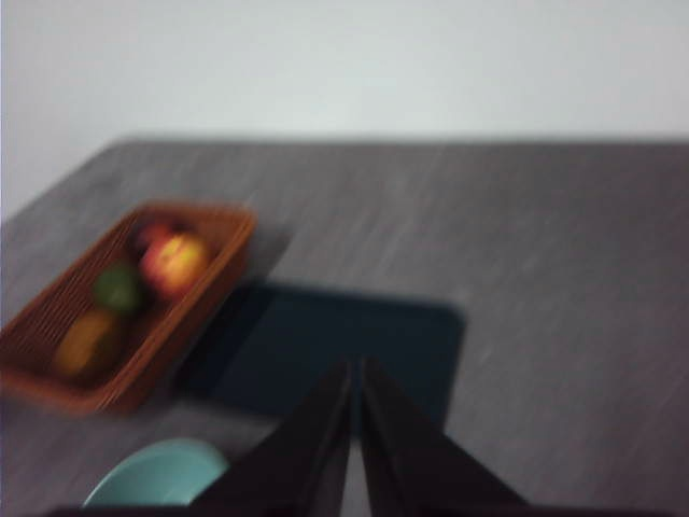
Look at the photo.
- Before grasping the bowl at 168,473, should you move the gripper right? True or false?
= False.
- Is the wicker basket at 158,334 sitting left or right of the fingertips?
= left
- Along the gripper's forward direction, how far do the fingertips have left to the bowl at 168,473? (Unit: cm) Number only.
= 18.9
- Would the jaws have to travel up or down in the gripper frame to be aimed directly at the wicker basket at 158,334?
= down
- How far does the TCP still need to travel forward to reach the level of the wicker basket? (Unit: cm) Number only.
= 29.7
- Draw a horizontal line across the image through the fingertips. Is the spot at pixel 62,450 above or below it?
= Below.
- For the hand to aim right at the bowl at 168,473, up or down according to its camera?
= down
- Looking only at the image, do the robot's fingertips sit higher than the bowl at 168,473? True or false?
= True.
